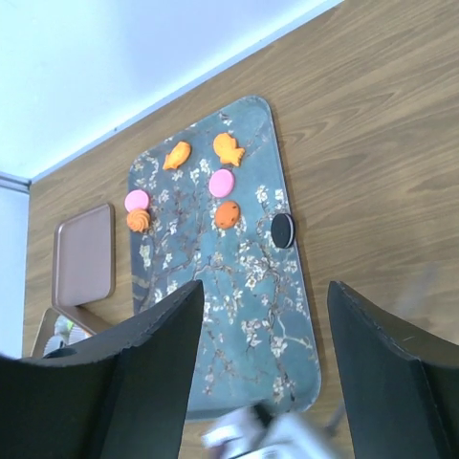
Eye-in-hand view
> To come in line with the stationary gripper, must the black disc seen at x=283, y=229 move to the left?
Yes
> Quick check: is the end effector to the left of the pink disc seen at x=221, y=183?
No
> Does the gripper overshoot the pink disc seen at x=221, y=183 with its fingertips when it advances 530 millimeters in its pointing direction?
Yes
